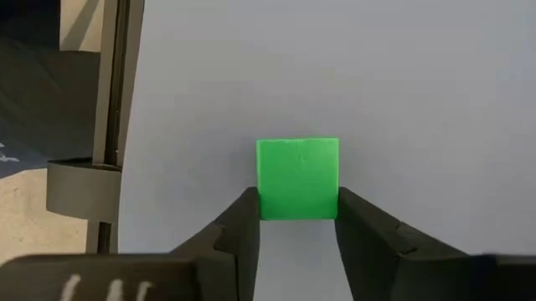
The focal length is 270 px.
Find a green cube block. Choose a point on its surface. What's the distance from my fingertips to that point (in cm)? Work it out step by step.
Where the fingertips would meet: pixel (294, 198), depth ≈ 10.9 cm
Green cube block: pixel (296, 161), depth ≈ 9.7 cm
Ahead = object depth − fingertip depth = 9.7 − 10.9 = -1.2 cm
Right of the fingertips ≈ 0.0 cm
Down from the fingertips ≈ -1.5 cm
Total distance = √(ahead² + right² + down²) = √((-1.2)² + 0.0² + (-1.5)²) = 1.9 cm
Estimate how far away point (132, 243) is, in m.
0.140
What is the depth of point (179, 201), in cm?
13.7
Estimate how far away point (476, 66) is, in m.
0.125
